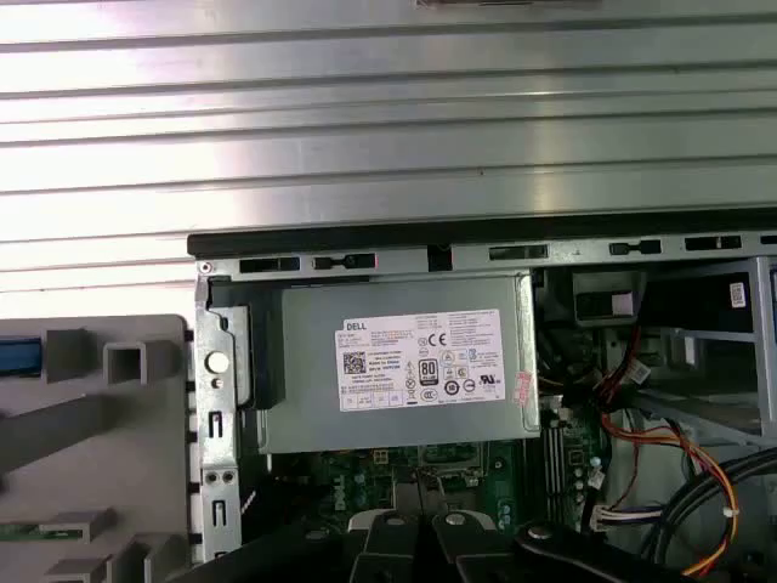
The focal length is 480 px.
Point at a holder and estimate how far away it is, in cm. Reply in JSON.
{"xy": [74, 401], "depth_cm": 34.1}
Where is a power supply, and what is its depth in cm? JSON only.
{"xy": [413, 375], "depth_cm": 22.1}
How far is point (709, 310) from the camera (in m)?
0.260
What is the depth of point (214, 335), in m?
0.206
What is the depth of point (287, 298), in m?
0.220
